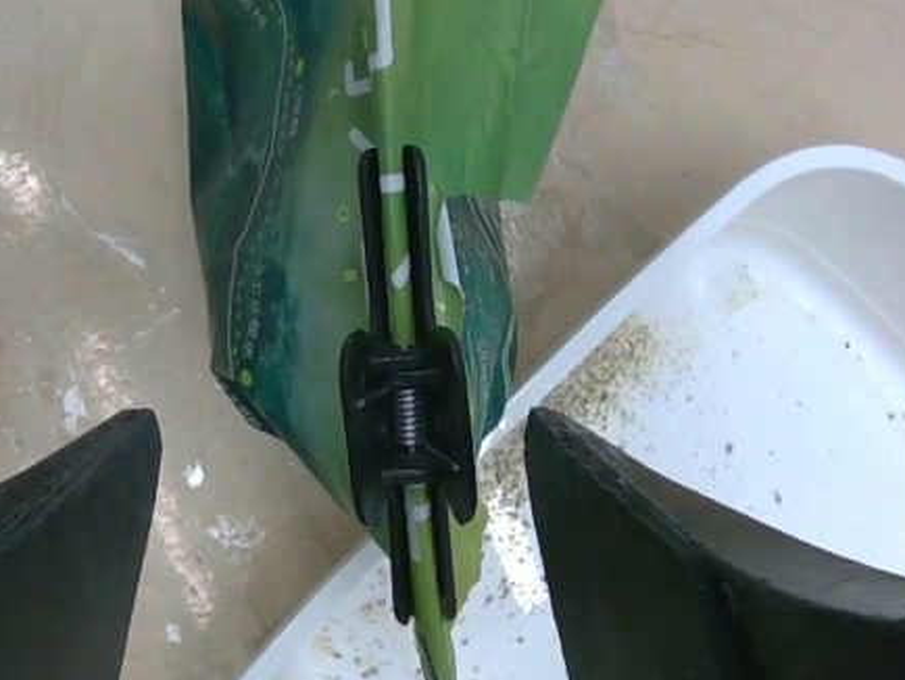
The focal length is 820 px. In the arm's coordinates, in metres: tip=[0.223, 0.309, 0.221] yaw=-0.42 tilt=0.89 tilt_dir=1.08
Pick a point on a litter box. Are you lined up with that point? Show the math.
Litter box: at (797, 361)
Spot straight below the gripper: (337, 422)
Gap right in the picture ≈ 0.225 m
Gap up in the picture ≈ 0.005 m
Picture right, in the arm's axes = (cos(yaw), sin(yaw)) = (cos(-0.42), sin(-0.42)) = (0.913, -0.408)
Picture up, in the arm's axes = (-sin(yaw), cos(yaw)) = (0.408, 0.913)
Move = gap right × picture right + gap up × picture up = 0.225 × (0.913, -0.408) + 0.005 × (0.408, 0.913) = (0.207, -0.087) m
Goal = tip + move = (0.223, 0.309) + (0.207, -0.087) = (0.430, 0.222) m
Distance to move = √(0.207² + (-0.087)²) = 0.225 m
Lined up (within 0.02 m)? 0.225 ≥ 0.02, so no
